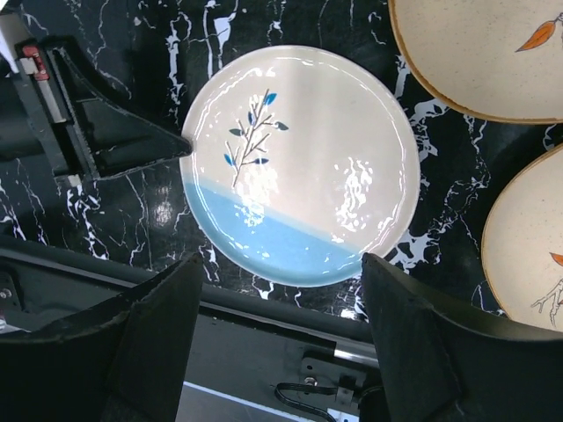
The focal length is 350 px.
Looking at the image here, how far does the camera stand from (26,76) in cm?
21.5

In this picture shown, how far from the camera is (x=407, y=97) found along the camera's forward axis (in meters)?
0.256

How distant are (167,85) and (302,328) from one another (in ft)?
0.908

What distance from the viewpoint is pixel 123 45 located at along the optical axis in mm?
303

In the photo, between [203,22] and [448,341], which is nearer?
[448,341]

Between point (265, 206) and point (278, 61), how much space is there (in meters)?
0.122

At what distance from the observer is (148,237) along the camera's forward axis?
382 millimetres

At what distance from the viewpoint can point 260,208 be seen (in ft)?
1.045

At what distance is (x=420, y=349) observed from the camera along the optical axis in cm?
8.6

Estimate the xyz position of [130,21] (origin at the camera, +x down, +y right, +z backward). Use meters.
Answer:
(-0.166, -0.133, -0.293)

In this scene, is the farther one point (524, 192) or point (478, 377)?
point (524, 192)

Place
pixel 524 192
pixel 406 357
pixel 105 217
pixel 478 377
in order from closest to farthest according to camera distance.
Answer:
pixel 478 377 < pixel 406 357 < pixel 524 192 < pixel 105 217

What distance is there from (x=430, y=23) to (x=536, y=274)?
0.671 ft

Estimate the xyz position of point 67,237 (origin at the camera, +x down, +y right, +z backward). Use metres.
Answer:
(0.028, -0.268, -0.420)

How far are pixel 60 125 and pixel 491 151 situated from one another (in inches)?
12.36

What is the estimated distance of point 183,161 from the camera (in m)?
0.319

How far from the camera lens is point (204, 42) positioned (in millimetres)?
282

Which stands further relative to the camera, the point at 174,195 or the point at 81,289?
the point at 81,289

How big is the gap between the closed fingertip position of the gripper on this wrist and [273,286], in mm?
217

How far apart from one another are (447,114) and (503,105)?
1.53 inches

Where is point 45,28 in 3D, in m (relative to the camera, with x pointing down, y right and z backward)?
(-0.174, -0.224, -0.318)

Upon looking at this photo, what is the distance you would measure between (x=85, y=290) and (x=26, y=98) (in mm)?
299

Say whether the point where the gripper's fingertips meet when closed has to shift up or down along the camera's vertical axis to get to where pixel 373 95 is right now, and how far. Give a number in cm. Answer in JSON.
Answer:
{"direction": "up", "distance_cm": 10.7}

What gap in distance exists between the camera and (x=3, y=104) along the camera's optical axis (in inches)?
9.01

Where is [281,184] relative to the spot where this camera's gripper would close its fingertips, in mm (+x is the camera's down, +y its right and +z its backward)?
(-46, -1, -154)

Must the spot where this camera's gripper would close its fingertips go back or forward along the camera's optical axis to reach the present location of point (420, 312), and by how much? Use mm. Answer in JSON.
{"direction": "back", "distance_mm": 63}

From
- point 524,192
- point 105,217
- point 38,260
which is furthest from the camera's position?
point 38,260
